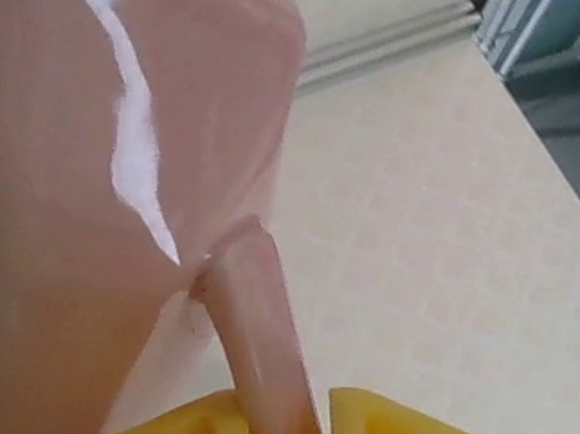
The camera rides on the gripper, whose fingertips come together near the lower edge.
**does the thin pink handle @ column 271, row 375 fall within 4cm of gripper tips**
Yes.

